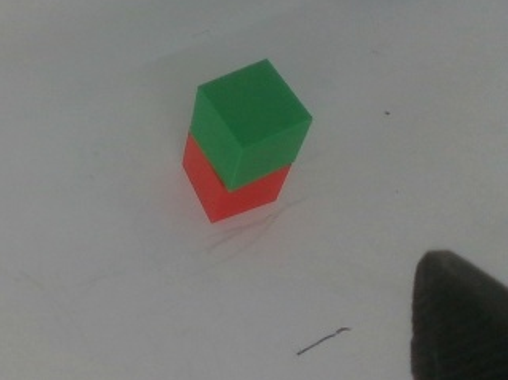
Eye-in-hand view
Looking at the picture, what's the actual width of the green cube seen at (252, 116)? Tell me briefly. About 67 millimeters across.
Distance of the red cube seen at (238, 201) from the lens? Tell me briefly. Roughly 475 millimeters.
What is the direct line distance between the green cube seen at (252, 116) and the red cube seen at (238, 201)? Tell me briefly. 87 millimeters or so.
